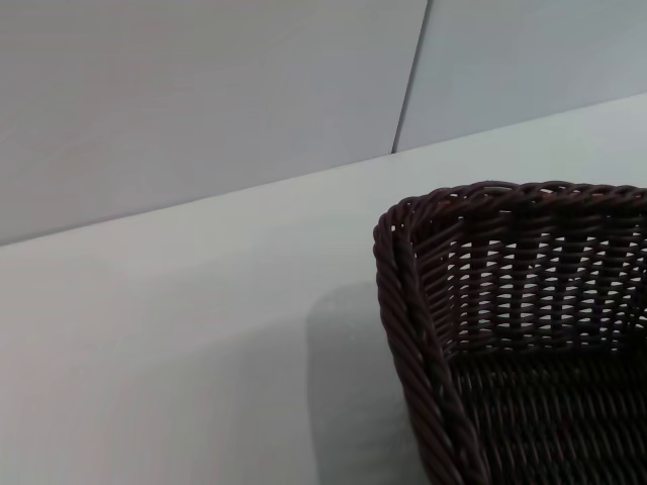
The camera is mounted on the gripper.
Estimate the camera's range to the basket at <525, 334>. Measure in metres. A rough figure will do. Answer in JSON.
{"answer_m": 0.37}
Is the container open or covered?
It is open at the top.
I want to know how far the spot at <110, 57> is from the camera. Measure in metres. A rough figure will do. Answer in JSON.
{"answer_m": 0.33}
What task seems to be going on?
Unclear, perhaps reaching toward a container
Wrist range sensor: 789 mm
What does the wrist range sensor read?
789 mm
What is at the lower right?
It is a dark brown woven basket.
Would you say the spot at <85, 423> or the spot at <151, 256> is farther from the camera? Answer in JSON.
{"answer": "spot at <151, 256>"}
